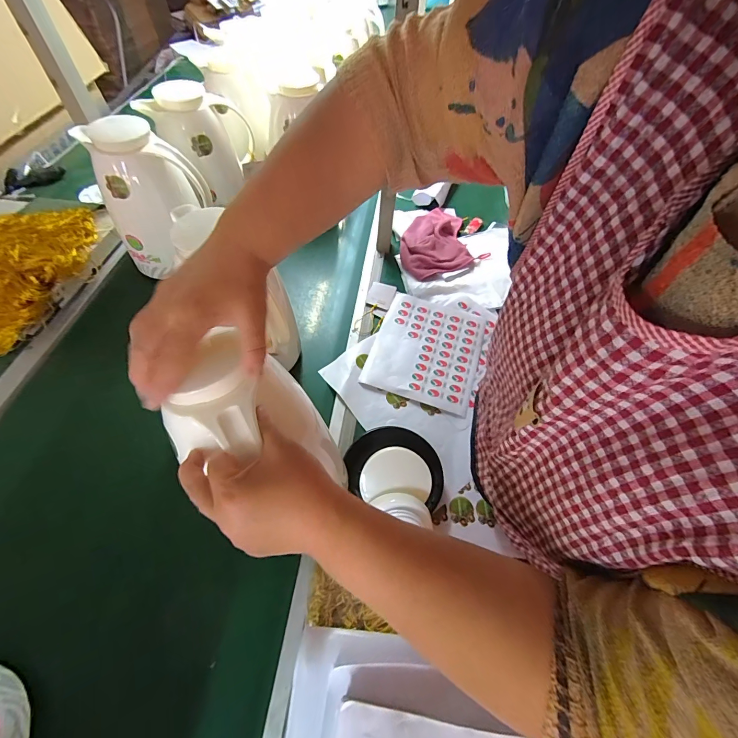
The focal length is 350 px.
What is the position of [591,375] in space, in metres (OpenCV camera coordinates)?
(0.124, 0.003, 0.198)

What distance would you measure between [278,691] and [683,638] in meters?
0.403

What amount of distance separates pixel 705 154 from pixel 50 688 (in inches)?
28.76

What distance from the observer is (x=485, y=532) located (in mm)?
481

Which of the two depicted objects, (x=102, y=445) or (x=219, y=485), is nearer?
(x=219, y=485)

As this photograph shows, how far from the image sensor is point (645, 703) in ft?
0.587

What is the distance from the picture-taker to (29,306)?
601 mm

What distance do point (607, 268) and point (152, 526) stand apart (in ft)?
2.175

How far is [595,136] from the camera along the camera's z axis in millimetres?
220

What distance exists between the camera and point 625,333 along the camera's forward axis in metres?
0.169

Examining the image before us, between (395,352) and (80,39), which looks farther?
(80,39)

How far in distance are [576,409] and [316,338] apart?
0.512 meters

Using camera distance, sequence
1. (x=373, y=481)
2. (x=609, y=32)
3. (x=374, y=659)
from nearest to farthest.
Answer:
1. (x=609, y=32)
2. (x=374, y=659)
3. (x=373, y=481)

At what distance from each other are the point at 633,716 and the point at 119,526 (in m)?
0.631

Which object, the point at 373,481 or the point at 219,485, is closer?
the point at 219,485

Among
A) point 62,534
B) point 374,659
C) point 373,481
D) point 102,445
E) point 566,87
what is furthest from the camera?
point 102,445

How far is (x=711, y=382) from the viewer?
168 millimetres

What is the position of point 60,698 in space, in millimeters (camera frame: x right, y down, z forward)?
(-341, 364, 393)

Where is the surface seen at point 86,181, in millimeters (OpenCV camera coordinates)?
(-730, -485, 917)

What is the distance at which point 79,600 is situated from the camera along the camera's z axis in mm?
464

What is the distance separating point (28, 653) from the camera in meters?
0.413

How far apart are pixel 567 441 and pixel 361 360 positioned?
1.355ft

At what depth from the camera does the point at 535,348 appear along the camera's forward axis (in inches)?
11.25
